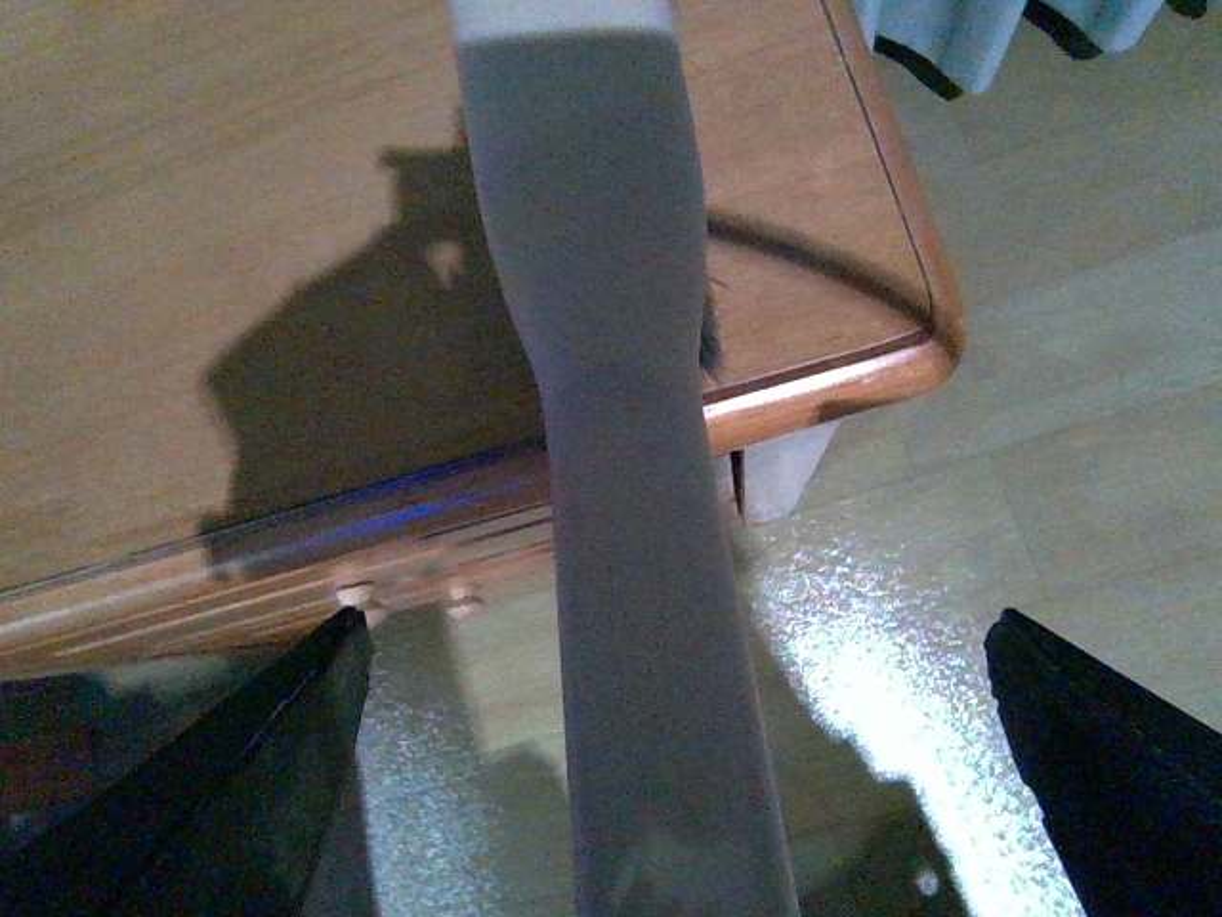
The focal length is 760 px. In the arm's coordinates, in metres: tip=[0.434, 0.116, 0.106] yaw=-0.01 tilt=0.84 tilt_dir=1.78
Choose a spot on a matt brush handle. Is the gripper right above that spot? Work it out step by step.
Matt brush handle: pixel (611, 478)
Going straight down, the gripper lands at: (670, 638)
Offset right in the image ~ -0.007 m
Offset up in the image ~ 0.021 m
Image right, in the arm's axes = (cos(yaw), sin(yaw)) = (cos(-0.01), sin(-0.01)) = (1.000, -0.010)
Image up, in the arm's axes = (-sin(yaw), cos(yaw)) = (0.010, 1.000)
Move = offset right * image right + offset up * image up = -0.007 * (1.000, -0.010) + 0.021 * (0.010, 1.000) = (-0.007, 0.021) m
New position = tip + move = (0.434, 0.116) + (-0.007, 0.021) = (0.427, 0.137) m
Length of the move = sqrt((-0.007)**2 + 0.021**2) = 0.022 m
Lined up (within 0.02 m)? 0.022 >= 0.02, so no
